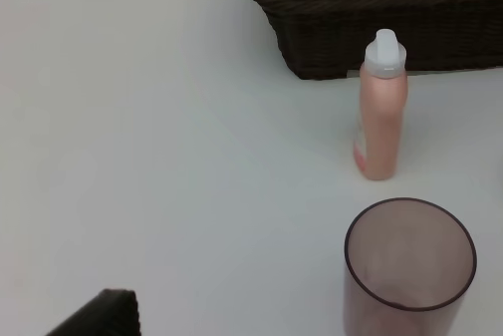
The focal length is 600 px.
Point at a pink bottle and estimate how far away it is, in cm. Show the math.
Position in the image: (382, 75)
Edge pixels: (359, 103), (404, 106)
Size in pixels = √((404 − 359)² + (106 − 103)²) = 45 px
True size ≈ 3.2 cm
Distance = focal length × true size ÷ size in pixels = 600 × 3.2 ÷ 45 = 42.7 cm
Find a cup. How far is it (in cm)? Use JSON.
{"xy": [409, 253], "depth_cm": 36.9}
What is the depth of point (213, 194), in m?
0.461
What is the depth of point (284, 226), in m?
0.443
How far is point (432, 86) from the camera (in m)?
0.541
